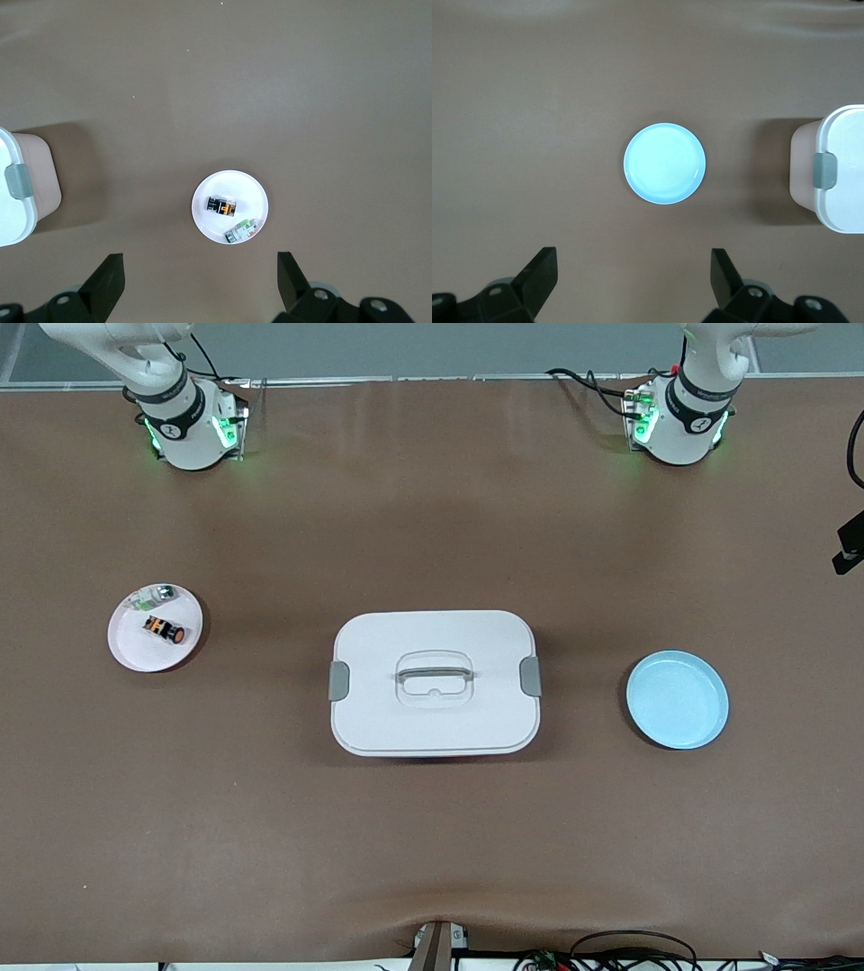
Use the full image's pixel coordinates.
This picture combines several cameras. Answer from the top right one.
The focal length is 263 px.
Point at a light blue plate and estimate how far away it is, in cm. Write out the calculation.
Location: (665, 164)
Opposite edges: (624, 163), (705, 163)
Apparent size = 705 - 624 = 81 px
True size ≈ 18.7 cm
Distance from the camera = focal length · true size / apparent size = 263 · 18.7 / 81 = 60.7 cm
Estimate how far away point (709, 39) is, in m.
0.601
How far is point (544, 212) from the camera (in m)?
0.610
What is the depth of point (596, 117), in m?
0.602
